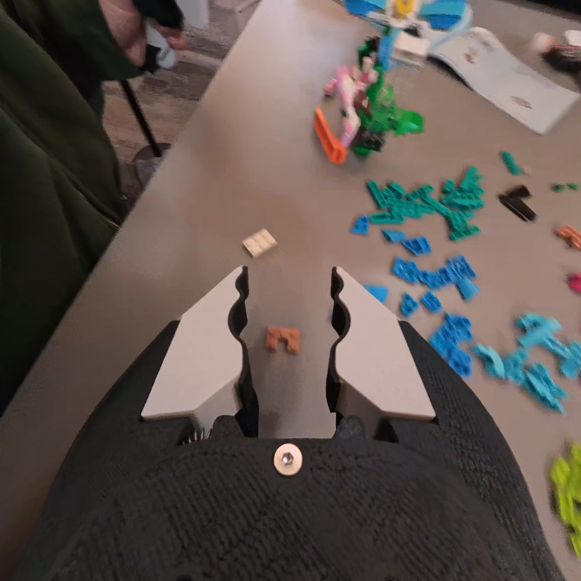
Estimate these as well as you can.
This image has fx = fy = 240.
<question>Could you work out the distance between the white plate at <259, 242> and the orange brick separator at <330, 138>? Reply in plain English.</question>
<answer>From the white plate at <259, 242> to the orange brick separator at <330, 138> it is 5.3 inches.</answer>
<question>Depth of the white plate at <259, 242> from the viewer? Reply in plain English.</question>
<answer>The photo places the white plate at <259, 242> at a depth of 8.2 inches.</answer>
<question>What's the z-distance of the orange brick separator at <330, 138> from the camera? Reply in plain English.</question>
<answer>The z-distance from the camera to the orange brick separator at <330, 138> is 9.6 inches.</answer>
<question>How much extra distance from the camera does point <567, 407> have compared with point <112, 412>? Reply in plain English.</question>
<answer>In this image, point <567, 407> is behind point <112, 412> by roughly 4.9 inches.</answer>
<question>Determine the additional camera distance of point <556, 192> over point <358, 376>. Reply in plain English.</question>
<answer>The distance from the camera to point <556, 192> exceeds that to point <358, 376> by 7.9 inches.</answer>
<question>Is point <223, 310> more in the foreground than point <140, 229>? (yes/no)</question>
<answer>yes</answer>
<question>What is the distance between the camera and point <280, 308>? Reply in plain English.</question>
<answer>Point <280, 308> lies at roughly 7.6 inches from the camera.</answer>
